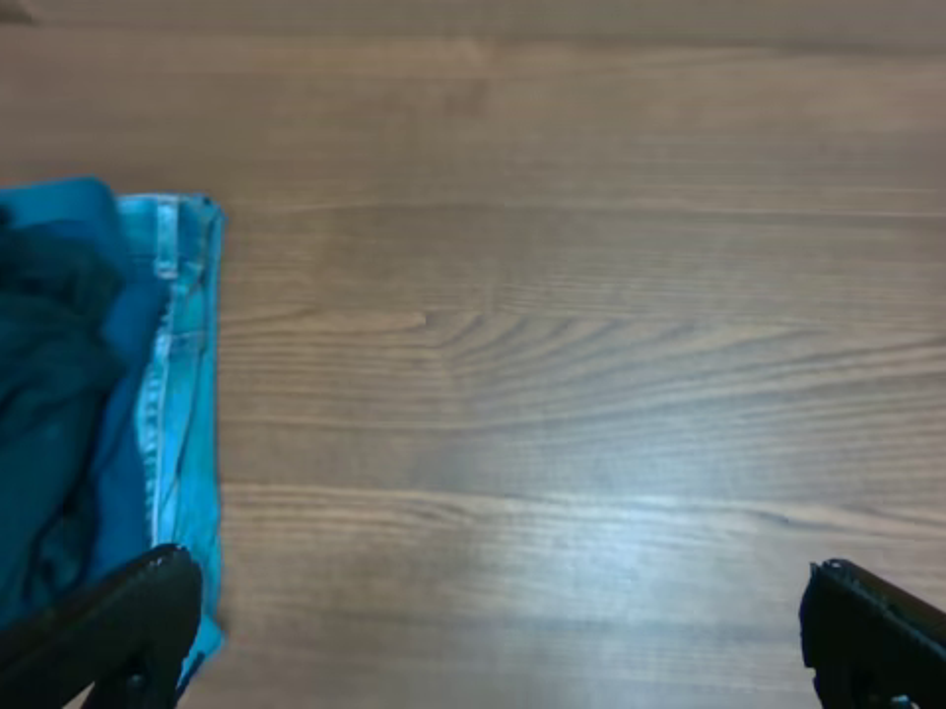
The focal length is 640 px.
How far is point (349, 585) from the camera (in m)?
0.38
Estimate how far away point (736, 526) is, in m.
0.39
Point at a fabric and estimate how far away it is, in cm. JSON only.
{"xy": [174, 223], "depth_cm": 39.6}
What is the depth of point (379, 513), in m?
0.40
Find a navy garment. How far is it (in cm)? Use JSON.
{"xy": [67, 207], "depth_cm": 36.8}
